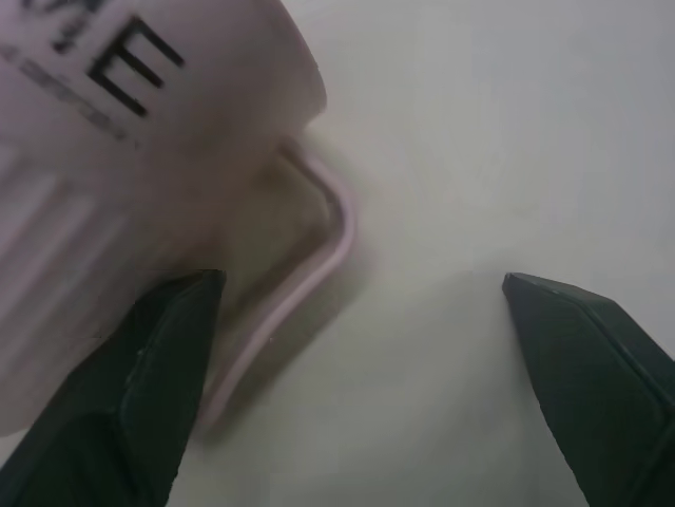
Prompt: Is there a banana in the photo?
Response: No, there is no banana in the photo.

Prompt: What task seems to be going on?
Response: The gripper seems to be reaching toward a pale object with printed letters and a thin bent strip beside it, perhaps to grasp it.

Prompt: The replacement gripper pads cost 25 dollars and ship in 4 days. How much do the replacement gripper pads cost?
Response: 25 dollars

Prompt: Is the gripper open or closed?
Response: It is open.

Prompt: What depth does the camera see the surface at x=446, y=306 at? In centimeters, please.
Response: 9.9 centimetres.

